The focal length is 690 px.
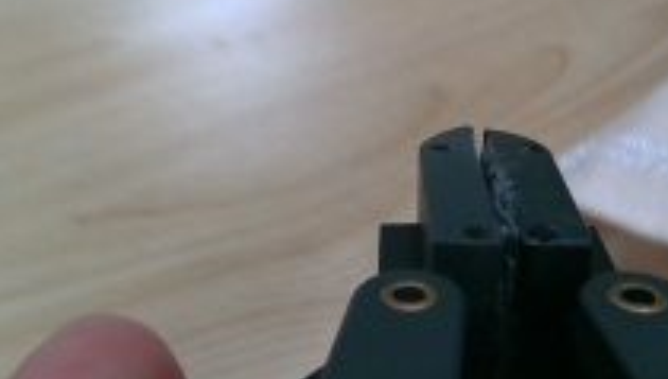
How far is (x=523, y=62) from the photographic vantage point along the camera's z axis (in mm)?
198

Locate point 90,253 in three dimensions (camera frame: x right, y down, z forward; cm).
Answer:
(-5.4, 1.4, 16.2)

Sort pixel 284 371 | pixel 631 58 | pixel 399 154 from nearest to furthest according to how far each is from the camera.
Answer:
pixel 284 371
pixel 399 154
pixel 631 58

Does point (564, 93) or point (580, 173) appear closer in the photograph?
point (580, 173)

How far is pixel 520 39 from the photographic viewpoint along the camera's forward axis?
204mm

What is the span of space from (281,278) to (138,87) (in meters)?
0.073

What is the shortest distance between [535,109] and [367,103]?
47 mm

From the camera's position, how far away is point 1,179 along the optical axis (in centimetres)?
17.4

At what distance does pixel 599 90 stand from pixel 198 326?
0.126 meters

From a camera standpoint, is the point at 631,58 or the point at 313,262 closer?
the point at 313,262

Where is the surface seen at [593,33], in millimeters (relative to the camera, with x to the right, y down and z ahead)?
(81, -48, 206)

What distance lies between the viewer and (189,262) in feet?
0.523

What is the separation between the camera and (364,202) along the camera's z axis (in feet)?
0.553

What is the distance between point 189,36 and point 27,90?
0.045 meters

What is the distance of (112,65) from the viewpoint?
199 millimetres

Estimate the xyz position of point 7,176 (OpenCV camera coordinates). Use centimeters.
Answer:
(-7.7, -0.3, 17.5)

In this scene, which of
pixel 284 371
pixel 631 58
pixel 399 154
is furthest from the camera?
pixel 631 58

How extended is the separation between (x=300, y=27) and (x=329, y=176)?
2.27 inches

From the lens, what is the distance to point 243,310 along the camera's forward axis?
0.152 meters

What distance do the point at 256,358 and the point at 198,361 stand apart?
0.038 ft

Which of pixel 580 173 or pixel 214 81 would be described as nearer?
pixel 580 173

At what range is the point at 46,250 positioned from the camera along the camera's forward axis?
162 millimetres

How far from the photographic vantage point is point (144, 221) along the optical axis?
16.6 centimetres
